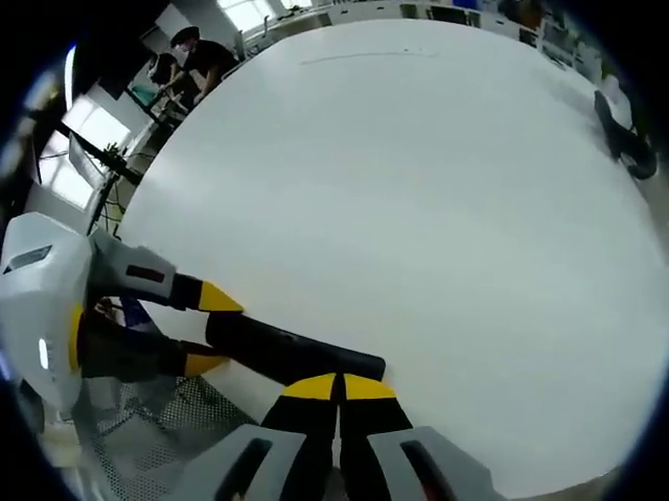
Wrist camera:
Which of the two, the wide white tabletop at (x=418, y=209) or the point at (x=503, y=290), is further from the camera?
the wide white tabletop at (x=418, y=209)
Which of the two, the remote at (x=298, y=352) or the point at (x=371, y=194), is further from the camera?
the point at (x=371, y=194)
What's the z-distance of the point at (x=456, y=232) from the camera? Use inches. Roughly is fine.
6 inches
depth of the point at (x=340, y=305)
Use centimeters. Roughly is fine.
15 centimeters
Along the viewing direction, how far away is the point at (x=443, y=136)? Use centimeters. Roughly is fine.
17 centimeters
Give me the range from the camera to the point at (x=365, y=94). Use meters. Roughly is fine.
0.22 meters
